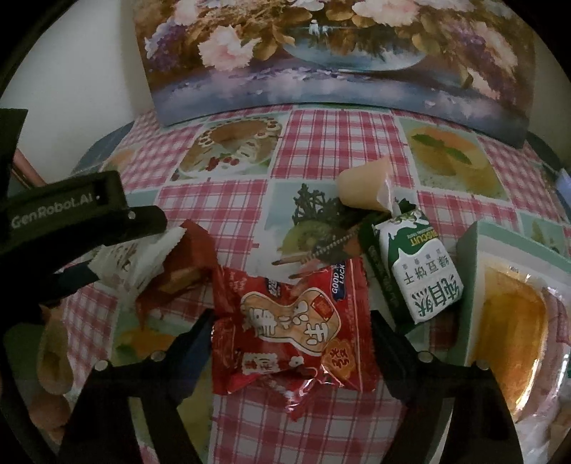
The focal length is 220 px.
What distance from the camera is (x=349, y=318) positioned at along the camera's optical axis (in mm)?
98

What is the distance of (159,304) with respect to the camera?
13.6 centimetres

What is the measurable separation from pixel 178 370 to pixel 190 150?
243 millimetres

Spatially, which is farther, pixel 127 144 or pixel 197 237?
pixel 127 144

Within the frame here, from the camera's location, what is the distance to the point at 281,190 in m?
0.171

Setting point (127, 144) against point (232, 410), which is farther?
point (127, 144)

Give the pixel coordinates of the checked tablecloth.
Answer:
(331, 142)

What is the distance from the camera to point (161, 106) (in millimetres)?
252

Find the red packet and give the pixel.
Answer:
[291, 325]

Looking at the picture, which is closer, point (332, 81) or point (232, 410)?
point (232, 410)

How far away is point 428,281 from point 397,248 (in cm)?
2.5

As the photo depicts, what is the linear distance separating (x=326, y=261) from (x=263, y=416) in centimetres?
10.6

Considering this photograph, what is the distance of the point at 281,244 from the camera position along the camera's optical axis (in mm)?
150

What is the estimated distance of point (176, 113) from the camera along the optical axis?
26.1 centimetres

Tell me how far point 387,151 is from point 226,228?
0.524 ft

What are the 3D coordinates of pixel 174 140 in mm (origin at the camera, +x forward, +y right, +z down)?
(248, -159, -154)

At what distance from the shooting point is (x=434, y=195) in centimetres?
14.8

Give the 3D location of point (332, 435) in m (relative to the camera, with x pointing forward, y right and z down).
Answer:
(0.091, 0.025, 0.106)

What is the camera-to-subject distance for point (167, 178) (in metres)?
0.209

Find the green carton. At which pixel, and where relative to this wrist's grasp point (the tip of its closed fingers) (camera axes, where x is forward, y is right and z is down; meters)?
(417, 271), offset (-0.027, 0.067, -0.026)
